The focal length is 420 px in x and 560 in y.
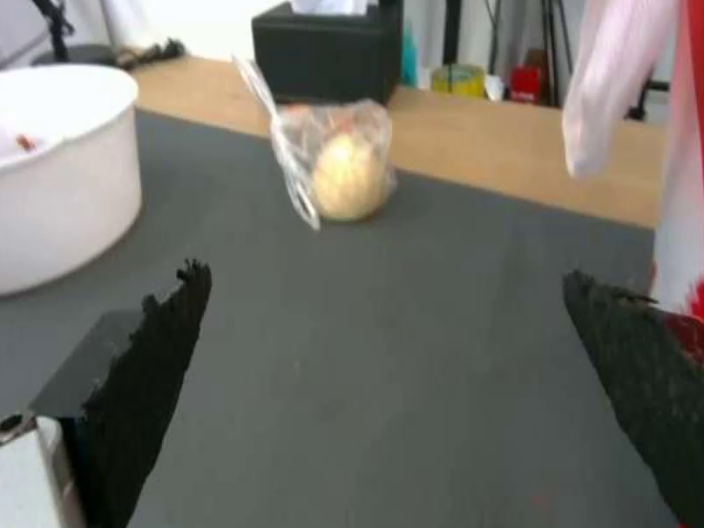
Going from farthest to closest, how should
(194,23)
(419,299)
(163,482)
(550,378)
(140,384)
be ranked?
(194,23), (419,299), (550,378), (163,482), (140,384)

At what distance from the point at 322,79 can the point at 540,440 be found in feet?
1.669

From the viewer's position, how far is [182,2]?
87.8 cm

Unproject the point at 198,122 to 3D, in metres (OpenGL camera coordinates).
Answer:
(-0.226, 0.155, -0.629)

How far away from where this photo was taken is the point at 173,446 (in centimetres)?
25.8

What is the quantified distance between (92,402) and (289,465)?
19.0 cm

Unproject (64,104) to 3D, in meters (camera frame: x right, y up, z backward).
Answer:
(-0.324, 0.135, -0.482)

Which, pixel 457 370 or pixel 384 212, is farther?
pixel 384 212

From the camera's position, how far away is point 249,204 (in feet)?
1.512

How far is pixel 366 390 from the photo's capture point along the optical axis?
28.4 cm

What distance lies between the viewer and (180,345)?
10.3 centimetres

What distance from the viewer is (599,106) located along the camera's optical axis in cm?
18.0

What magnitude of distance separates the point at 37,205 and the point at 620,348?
1.300ft

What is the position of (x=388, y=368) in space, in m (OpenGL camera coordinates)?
(0.025, -0.055, -0.297)

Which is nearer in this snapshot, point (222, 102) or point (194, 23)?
point (222, 102)

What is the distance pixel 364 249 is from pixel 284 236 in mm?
80

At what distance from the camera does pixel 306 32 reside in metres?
0.625

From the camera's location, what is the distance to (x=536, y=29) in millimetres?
2522

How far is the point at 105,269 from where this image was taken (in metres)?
0.387

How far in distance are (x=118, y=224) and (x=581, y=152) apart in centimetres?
39.3

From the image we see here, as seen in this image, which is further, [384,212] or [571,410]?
[384,212]

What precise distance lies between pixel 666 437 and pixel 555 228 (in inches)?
14.04

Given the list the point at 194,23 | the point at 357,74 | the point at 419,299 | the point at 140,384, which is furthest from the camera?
the point at 194,23
